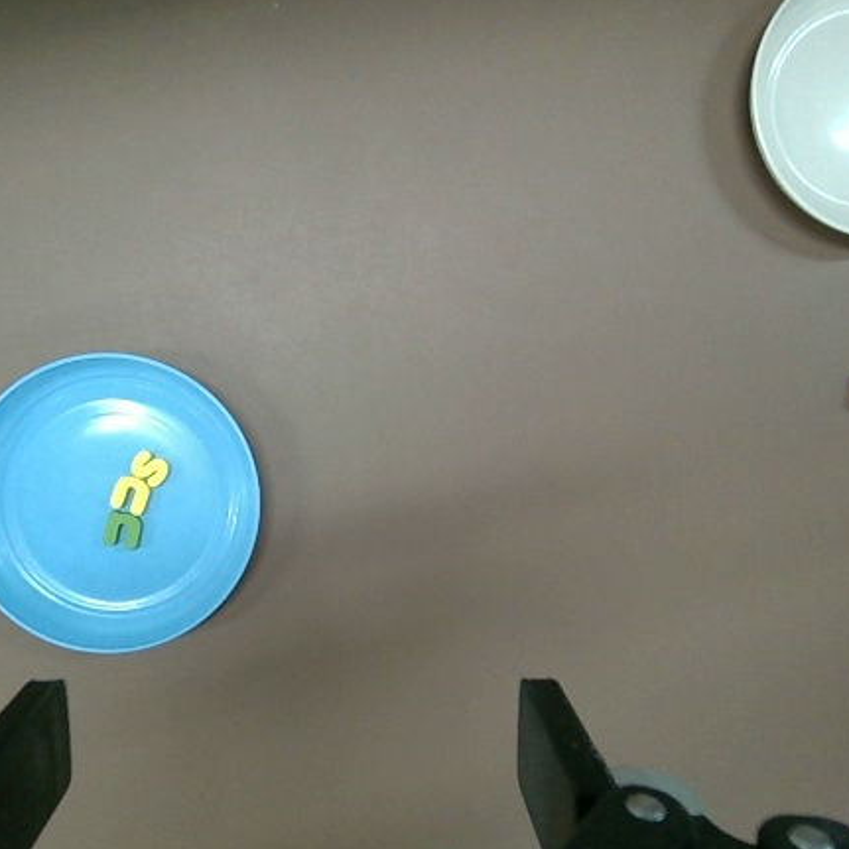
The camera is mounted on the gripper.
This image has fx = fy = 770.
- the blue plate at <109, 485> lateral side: Left.
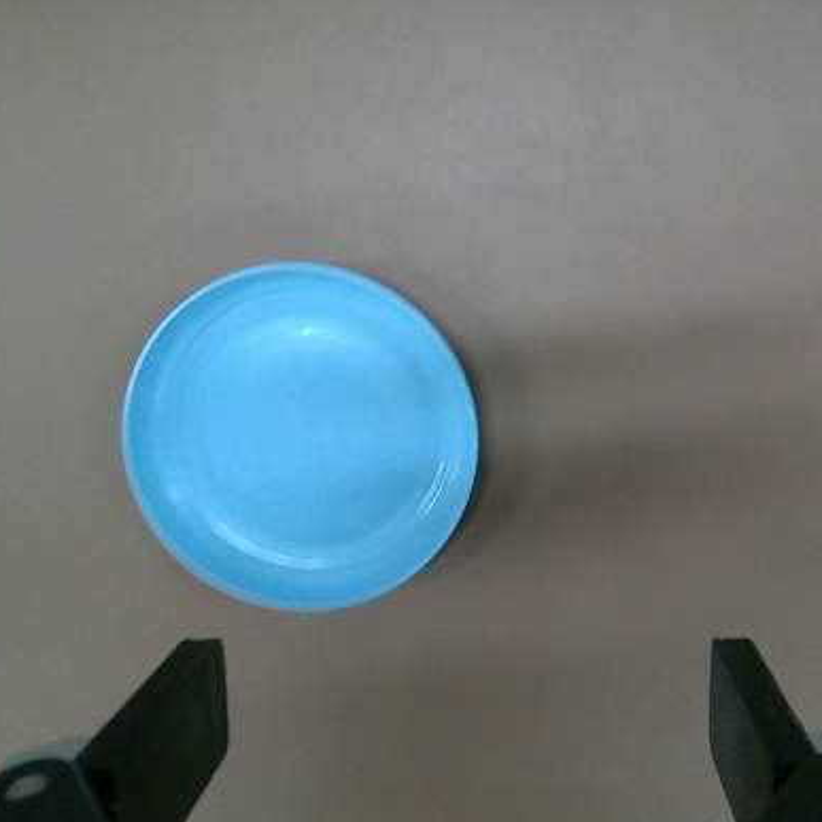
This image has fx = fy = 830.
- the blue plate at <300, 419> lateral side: Left.
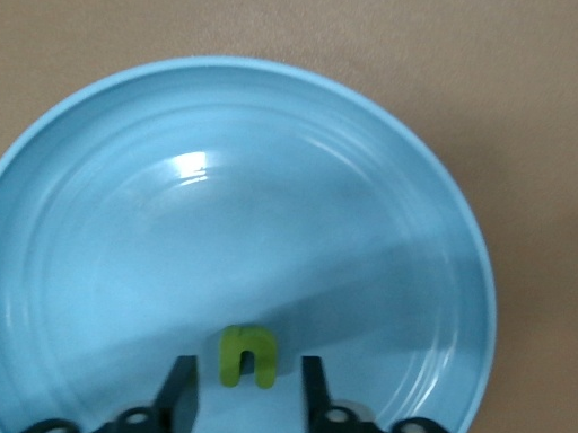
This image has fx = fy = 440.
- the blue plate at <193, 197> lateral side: Left.
